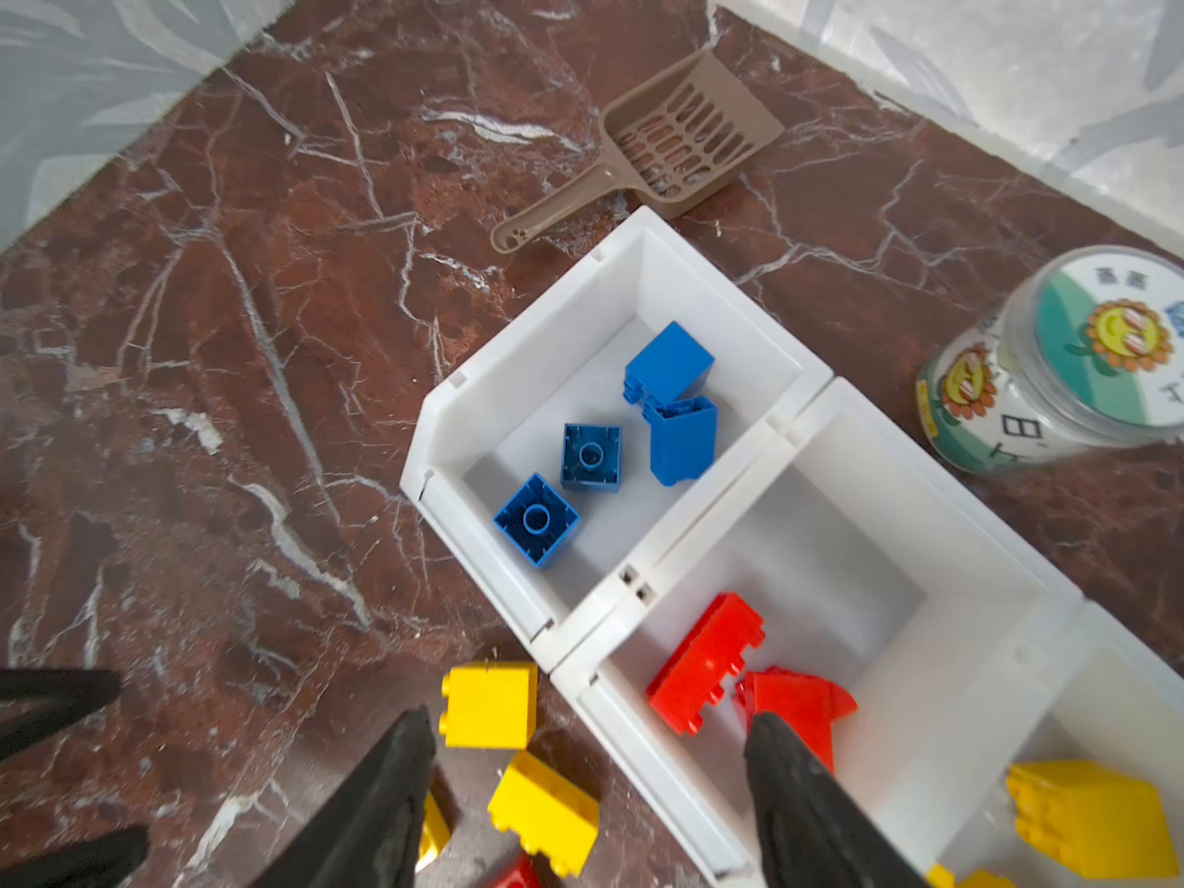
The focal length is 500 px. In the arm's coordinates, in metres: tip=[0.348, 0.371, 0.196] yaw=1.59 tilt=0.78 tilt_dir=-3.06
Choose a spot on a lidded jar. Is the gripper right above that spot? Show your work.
Lidded jar: pixel (1089, 361)
Where the gripper would land: (596, 667)
Gap right in the image ~ 0.210 m
Gap up in the image ~ 0.114 m
Image right, in the arm's axes = (cos(yaw), sin(yaw)) = (cos(1.59), sin(1.59)) = (-0.019, 1.000)
Image up, in the arm's axes = (-sin(yaw), cos(yaw)) = (-1.000, -0.019)
Move = gap right * image right + gap up * image up = 0.210 * (-0.019, 1.000) + 0.114 * (-1.000, -0.019) = (-0.118, 0.208) m
Goal = tip + move = (0.348, 0.371) + (-0.118, 0.208) = (0.230, 0.579) m
Distance to move = sqrt((-0.118)**2 + 0.208**2) = 0.239 m
Lined up (within 0.02 m)? 0.239 >= 0.02, so no
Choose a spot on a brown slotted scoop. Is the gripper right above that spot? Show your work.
Brown slotted scoop: pixel (690, 139)
Where the gripper would land: (596, 667)
Gap right in the image ~ 0.070 m
Gap up in the image ~ 0.319 m
Image right, in the arm's axes = (cos(yaw), sin(yaw)) = (cos(1.59), sin(1.59)) = (-0.019, 1.000)
Image up, in the arm's axes = (-sin(yaw), cos(yaw)) = (-1.000, -0.019)
Move = gap right * image right + gap up * image up = 0.070 * (-0.019, 1.000) + 0.319 * (-1.000, -0.019) = (-0.320, 0.064) m
Goal = tip + move = (0.348, 0.371) + (-0.320, 0.064) = (0.028, 0.435) m
Distance to move = sqrt((-0.320)**2 + 0.064**2) = 0.326 m
Lined up (within 0.02 m)? 0.326 >= 0.02, so no
